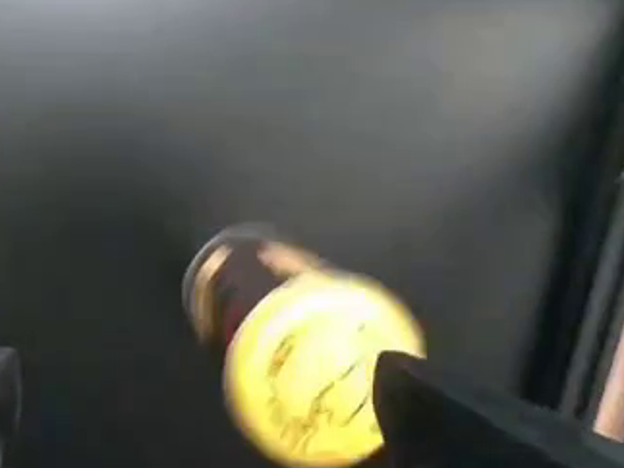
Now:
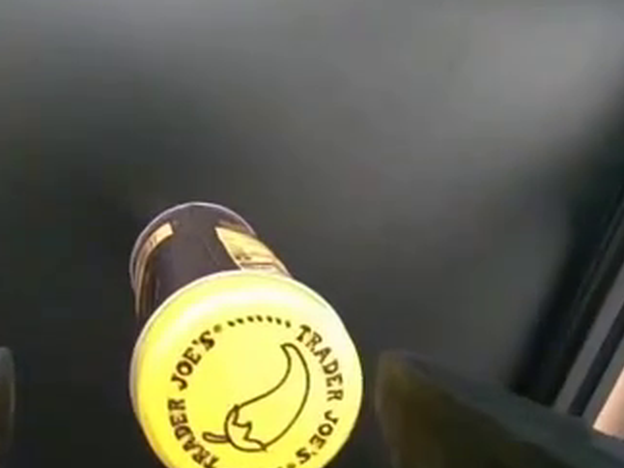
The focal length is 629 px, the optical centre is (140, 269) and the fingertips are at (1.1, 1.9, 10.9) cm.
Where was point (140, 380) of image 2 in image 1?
[238, 383]
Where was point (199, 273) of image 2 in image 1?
[269, 287]
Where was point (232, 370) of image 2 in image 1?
[311, 366]
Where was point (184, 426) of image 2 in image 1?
[278, 419]
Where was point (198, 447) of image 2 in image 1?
[290, 434]
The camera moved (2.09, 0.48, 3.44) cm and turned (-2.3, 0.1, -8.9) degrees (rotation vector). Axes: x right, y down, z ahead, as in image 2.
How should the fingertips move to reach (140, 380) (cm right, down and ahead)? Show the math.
In image 1: (238, 383)
Lens distortion: small
Without the rotation = (238, 383) rotated by (2.3, -0.1, 8.9) degrees = (219, 371)
Disparity in x = 219 − 140 = 79 px
Pixels from centre = 219 − 140 = 79 px
Depth = (focal length × move right − pixels from centre × move ahead) / disparity = (629 × 2.09 − 79 × 3.44) / 79 = (1314.61 − 271.76) / 79 = 1042.85 / 79 = 13.2 cm
Right of the camera = (x − centre x) × depth / focal length = (140 − 140) × 13.2 / 629 = 0.0 cm
Down from the camera = (y − centre y) × depth / focal length = (380 − 269) × 13.2 / 629 = 2.3 cm
From the fingertips = (right, down, depth) − fingertips = (0.0, 2.3, 13.2) − (1.1, 1.9, 10.9) = (-1.1, 0.4, 2.3) cm
Between the fingers? no
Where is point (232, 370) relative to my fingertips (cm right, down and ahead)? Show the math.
In image 1: (311, 366)
Lens distortion: small
Without the rotation = (311, 366) rotated by (2.3, -0.1, 8.9) degrees = (294, 365)
Disparity in x = 294 − 232 = 62 px
Pixels from centre = 294 − 140 = 154 px
Depth = (focal length × move right − pixels from centre × move ahead) / disparity = (629 × 2.09 − 154 × 3.44) / 62 = (1314.61 − 529.76) / 62 = 784.85 / 62 = 12.7 cm
Right of the camera = (x − centre x) × depth / focal length = (232 − 140) × 12.7 / 629 = 1.9 cm
Down from the camera = (y − centre y) × depth / focal length = (370 − 269) × 12.7 / 629 = 2.0 cm
From the fingertips = (right, down, depth) − fingertips = (1.9, 2.0, 12.7) − (1.1, 1.9, 10.9) = (0.8, 0.1, 1.8) cm
Between the fingers? no
